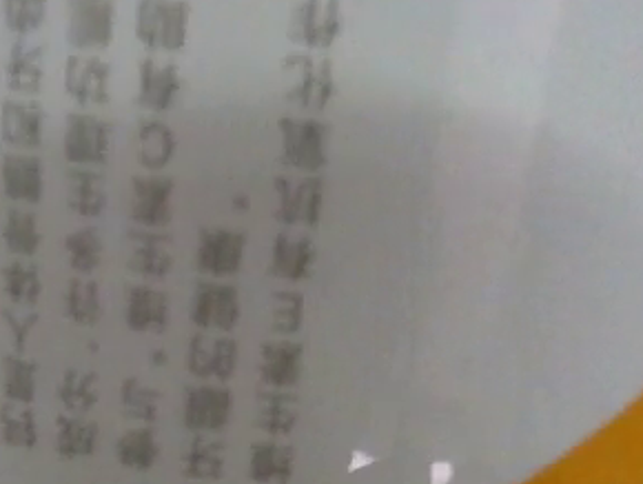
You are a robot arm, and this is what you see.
please estimate depth for the point at [89, 349]
Write numbers in words.
forty-six millimetres

Estimate depth: the point at [382, 411]. Write numbers in words.
forty-eight millimetres

Report the depth value at the point at [417, 209]. Write numbers in words.
forty-seven millimetres

Tell me the distance from the viewpoint to the point at [72, 347]. Write numbers in words.
forty-six millimetres

what depth is the point at [304, 203] at
Write numbers in words.
forty-six millimetres

In this picture, how far from the camera is the point at [320, 409]? Write numbers in words.
forty-seven millimetres

